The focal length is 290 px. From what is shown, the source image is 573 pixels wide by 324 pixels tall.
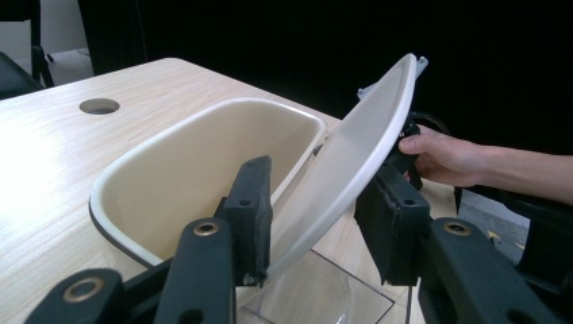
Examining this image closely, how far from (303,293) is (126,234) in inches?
6.61

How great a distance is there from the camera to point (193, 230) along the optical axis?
70 mm

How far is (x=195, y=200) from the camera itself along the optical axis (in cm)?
20.9

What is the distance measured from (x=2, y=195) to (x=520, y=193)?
1.870 feet

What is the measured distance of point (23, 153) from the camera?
31.9cm

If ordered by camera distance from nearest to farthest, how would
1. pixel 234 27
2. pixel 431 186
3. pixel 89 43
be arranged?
pixel 431 186 < pixel 234 27 < pixel 89 43

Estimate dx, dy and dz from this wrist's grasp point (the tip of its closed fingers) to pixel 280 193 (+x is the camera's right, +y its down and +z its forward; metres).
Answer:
(-0.013, 0.008, 0.029)

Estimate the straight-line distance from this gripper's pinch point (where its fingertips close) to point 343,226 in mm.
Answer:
239

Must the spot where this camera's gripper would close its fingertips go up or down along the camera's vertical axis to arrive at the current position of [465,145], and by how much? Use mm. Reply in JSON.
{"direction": "up", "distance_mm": 28}

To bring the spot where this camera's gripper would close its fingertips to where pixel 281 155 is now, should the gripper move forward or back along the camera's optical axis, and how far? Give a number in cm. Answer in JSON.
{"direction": "forward", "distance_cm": 12.7}

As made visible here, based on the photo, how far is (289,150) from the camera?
0.774ft

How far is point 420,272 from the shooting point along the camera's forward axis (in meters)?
0.075

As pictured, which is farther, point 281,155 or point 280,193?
point 281,155

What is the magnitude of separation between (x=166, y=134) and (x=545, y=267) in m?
0.505

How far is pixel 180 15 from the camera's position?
1119 millimetres

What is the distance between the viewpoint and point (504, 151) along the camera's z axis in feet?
1.156

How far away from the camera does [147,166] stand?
15.9cm

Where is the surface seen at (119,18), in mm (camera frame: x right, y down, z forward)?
(-758, -654, 1320)

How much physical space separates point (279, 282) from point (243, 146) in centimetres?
12.6

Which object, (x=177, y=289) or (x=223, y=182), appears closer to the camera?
(x=177, y=289)

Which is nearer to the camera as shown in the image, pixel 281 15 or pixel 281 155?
pixel 281 155

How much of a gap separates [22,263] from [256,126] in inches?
8.34

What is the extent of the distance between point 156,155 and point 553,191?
432 mm

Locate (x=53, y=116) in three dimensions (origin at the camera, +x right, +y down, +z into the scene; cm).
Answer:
(-30.6, -6.0, 38.1)

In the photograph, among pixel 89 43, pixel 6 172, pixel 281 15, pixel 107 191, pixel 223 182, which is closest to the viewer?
pixel 107 191

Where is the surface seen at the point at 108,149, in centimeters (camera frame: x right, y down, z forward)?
(-21.6, -1.6, 35.4)

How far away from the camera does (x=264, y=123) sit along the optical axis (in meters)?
0.235
